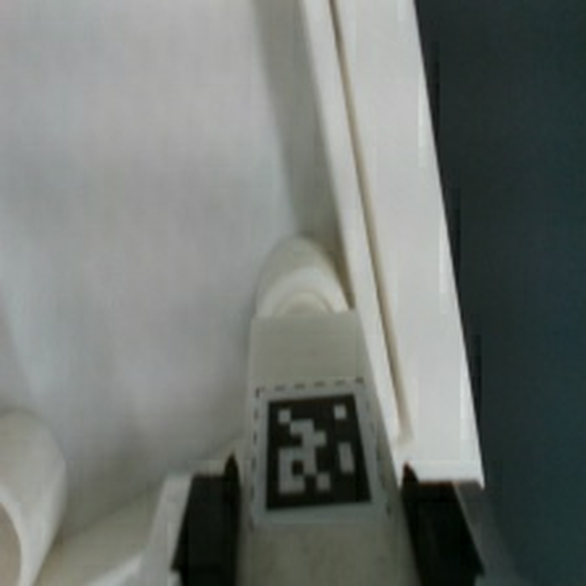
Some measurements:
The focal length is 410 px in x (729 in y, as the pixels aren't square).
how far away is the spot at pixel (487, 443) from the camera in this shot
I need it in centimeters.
16.8 cm
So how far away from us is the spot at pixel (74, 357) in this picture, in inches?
6.1 in
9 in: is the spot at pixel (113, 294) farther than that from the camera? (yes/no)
no
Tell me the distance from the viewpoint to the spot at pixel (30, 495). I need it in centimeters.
14.5 cm
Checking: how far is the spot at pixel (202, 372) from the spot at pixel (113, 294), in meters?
0.036 m
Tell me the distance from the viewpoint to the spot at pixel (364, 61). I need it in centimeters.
11.8 cm
